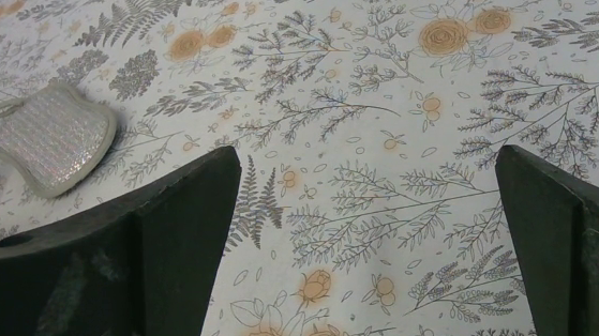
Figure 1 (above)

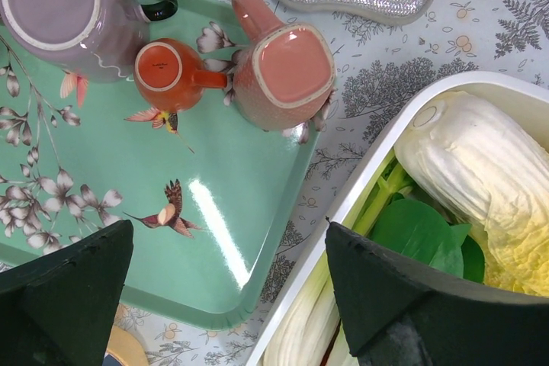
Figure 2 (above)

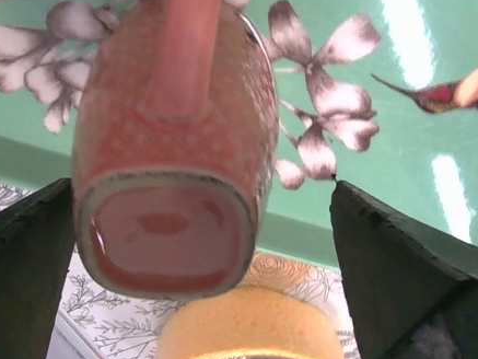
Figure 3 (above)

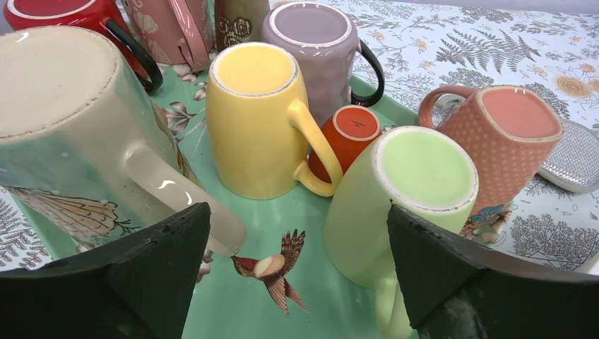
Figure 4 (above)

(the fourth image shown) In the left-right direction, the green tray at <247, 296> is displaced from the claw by 3.6 cm to the left.
